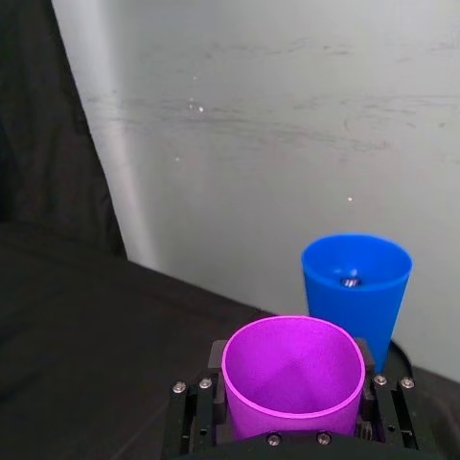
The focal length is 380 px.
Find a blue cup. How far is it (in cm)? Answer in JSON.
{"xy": [356, 273], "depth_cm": 24.7}
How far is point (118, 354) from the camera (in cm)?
40.1
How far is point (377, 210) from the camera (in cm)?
63.3
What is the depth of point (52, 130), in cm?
78.1
